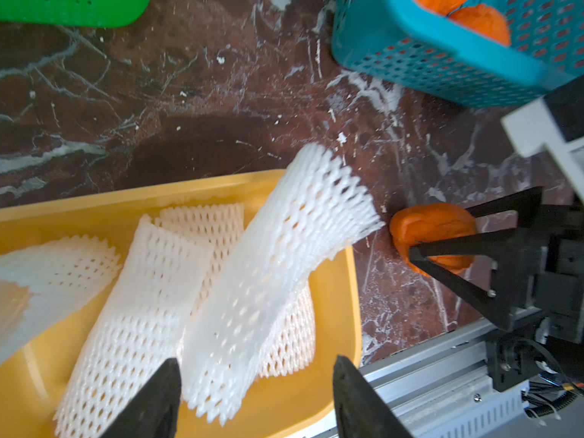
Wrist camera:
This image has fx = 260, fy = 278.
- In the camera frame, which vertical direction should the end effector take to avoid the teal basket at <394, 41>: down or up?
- down
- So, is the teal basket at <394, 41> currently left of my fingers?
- no
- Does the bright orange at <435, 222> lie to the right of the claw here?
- yes
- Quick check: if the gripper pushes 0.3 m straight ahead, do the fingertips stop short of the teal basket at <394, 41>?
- no
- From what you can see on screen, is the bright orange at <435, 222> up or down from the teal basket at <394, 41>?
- down
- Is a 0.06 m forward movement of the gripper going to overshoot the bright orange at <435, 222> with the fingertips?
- no
